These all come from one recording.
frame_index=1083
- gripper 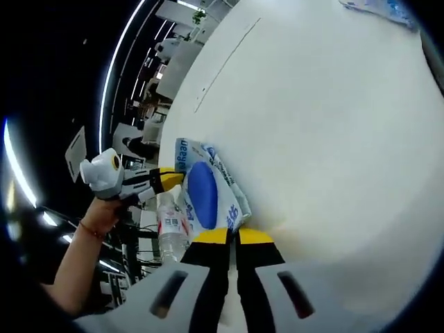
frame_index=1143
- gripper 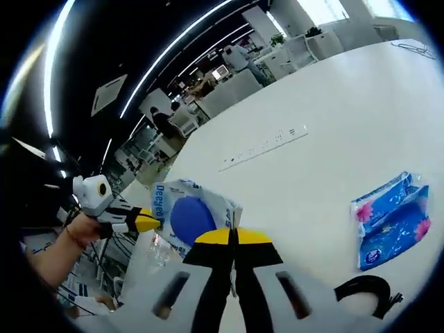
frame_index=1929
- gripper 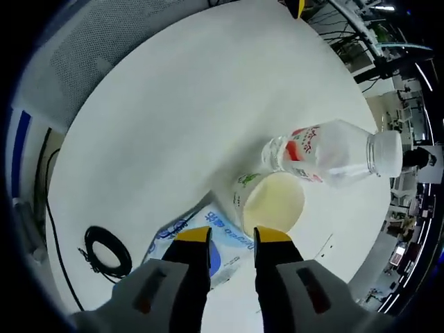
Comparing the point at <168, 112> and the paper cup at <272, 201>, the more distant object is the point at <168, 112>.
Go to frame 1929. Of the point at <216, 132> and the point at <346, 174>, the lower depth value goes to the point at <346, 174>.
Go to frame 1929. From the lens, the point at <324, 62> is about 257 millimetres away.
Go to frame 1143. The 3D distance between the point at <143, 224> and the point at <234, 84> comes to 1030 millimetres.
